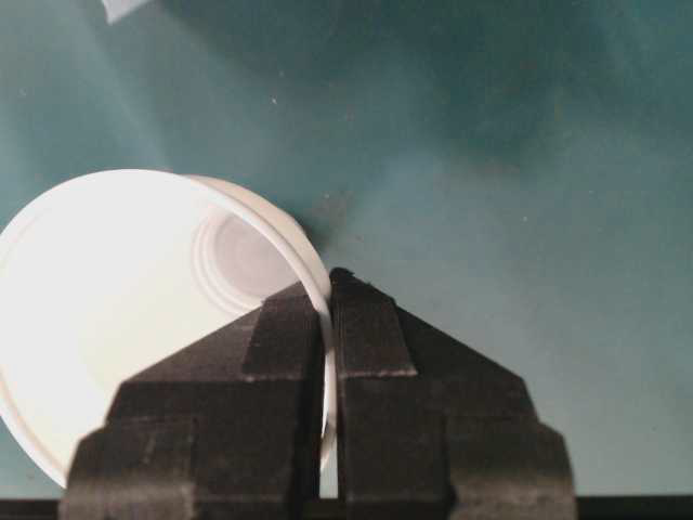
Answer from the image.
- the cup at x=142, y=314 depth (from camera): 0.170 metres
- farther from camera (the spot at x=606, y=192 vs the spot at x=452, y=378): the spot at x=606, y=192
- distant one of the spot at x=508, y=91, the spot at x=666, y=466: the spot at x=666, y=466
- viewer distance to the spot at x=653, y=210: 0.210 metres
